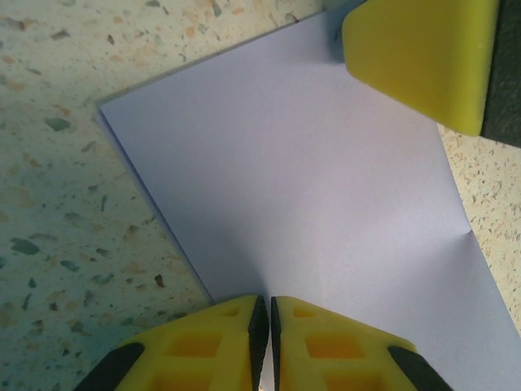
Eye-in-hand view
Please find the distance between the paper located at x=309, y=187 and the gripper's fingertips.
3.9 cm
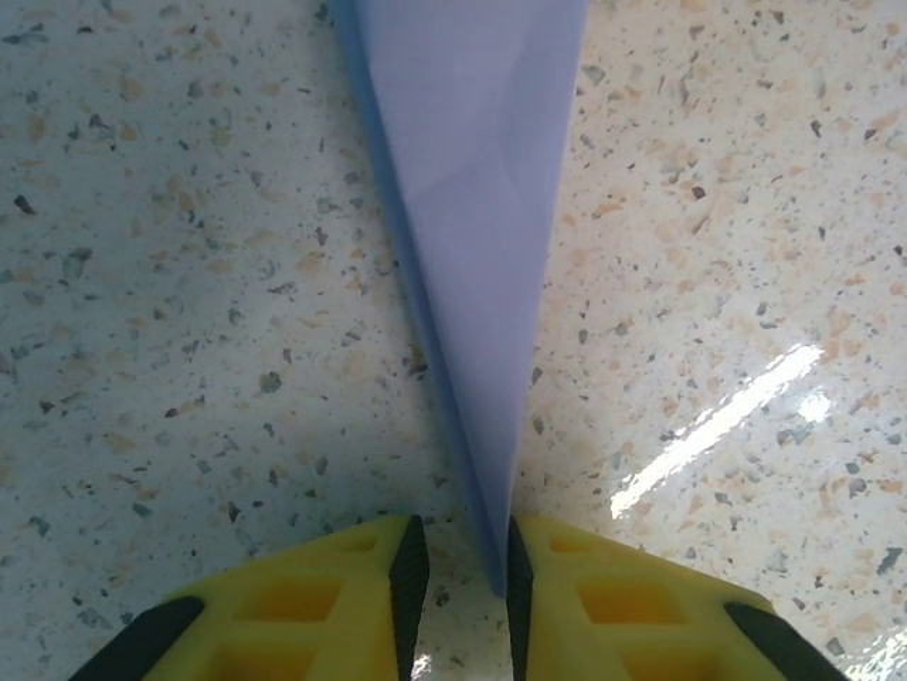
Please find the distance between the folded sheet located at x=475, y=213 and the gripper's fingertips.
5.5 cm
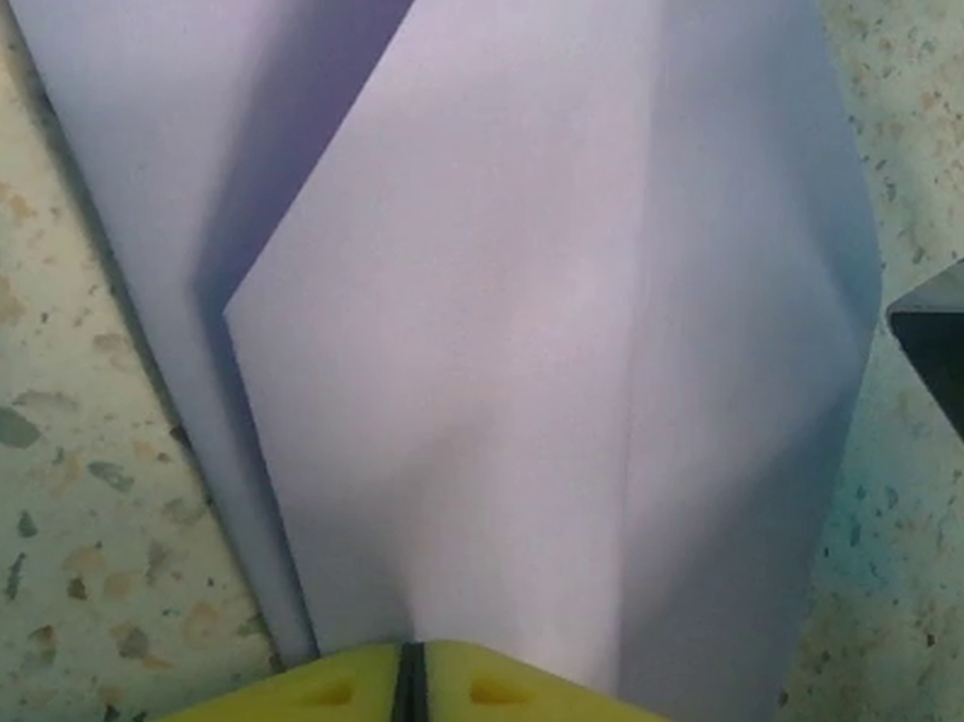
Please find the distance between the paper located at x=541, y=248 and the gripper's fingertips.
4.7 cm
